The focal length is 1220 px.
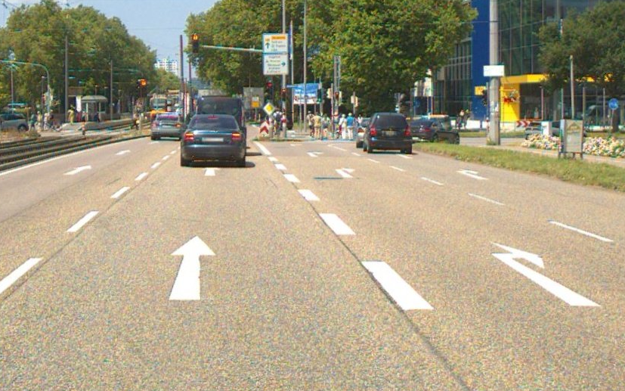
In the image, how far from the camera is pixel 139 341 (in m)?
8.17

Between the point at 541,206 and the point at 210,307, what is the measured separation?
12.3 meters

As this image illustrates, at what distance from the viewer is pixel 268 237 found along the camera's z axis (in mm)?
14903

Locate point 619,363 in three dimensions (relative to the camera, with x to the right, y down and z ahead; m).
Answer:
(1.87, 0.97, 7.67)

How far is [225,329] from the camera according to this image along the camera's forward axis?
8611 millimetres

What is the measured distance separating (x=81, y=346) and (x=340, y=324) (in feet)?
6.38

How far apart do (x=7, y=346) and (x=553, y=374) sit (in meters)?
3.41

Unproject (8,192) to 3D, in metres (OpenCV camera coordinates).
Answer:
(-5.67, -0.04, 22.53)

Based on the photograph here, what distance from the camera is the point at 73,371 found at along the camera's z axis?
7152 mm

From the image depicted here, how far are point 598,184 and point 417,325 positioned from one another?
19428mm

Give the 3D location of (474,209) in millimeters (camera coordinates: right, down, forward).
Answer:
(2618, 200, 19940)

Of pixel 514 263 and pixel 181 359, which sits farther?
pixel 514 263

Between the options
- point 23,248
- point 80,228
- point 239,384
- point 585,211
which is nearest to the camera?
point 239,384

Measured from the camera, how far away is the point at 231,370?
729cm

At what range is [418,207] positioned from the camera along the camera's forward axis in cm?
1983

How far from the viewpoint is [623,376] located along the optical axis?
729cm

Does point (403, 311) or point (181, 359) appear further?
point (403, 311)

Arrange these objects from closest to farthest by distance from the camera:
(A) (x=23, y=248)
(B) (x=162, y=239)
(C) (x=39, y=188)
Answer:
1. (A) (x=23, y=248)
2. (B) (x=162, y=239)
3. (C) (x=39, y=188)

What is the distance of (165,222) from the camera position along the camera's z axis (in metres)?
16.6

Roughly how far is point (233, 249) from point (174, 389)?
6741 millimetres

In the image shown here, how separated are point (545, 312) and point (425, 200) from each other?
39.3 ft

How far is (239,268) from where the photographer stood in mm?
11941

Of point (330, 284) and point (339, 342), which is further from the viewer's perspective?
point (330, 284)
